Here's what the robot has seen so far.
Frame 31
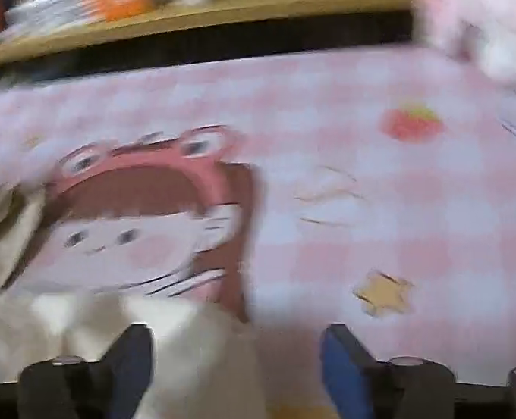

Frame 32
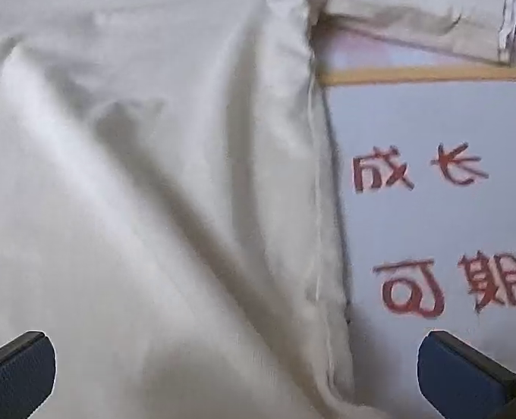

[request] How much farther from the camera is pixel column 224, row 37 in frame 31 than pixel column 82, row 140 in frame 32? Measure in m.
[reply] 0.248
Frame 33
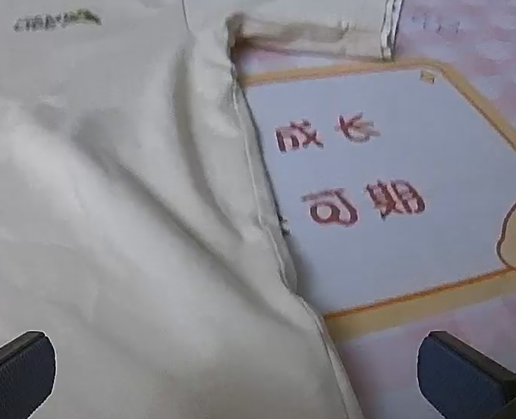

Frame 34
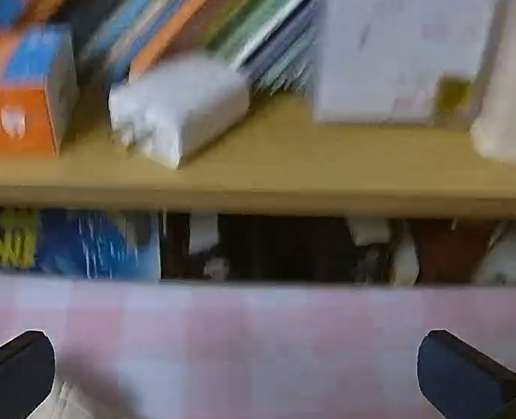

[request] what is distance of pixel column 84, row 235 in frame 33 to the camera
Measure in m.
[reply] 0.257
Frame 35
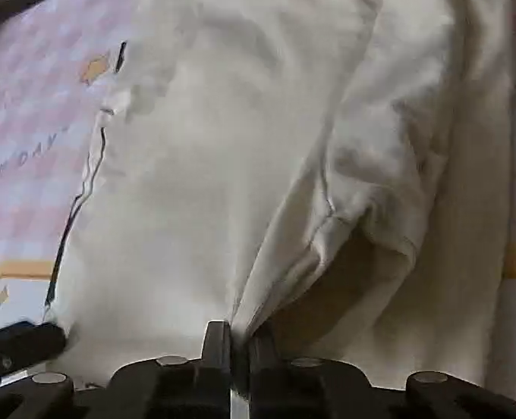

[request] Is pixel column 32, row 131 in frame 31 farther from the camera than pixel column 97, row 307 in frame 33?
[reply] yes
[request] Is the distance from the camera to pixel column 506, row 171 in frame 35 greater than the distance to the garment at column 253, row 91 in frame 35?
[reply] no
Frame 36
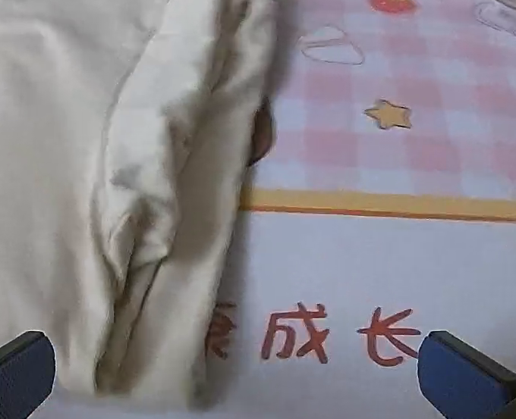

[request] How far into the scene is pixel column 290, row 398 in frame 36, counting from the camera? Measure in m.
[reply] 0.200
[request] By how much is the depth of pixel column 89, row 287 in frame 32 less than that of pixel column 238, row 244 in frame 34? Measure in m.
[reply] 0.137
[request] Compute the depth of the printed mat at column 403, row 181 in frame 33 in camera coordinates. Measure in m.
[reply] 0.294
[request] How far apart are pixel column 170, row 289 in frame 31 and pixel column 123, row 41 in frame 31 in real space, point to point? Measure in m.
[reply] 0.336
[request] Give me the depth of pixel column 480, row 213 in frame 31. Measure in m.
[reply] 0.284
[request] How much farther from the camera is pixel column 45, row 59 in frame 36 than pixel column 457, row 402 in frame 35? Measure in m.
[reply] 0.226
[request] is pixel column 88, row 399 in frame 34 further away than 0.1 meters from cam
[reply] yes
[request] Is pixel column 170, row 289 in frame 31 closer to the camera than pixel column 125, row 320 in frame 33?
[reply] no
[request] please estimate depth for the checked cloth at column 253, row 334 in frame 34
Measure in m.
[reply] 0.226
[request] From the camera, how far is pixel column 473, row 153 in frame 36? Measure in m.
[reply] 0.285
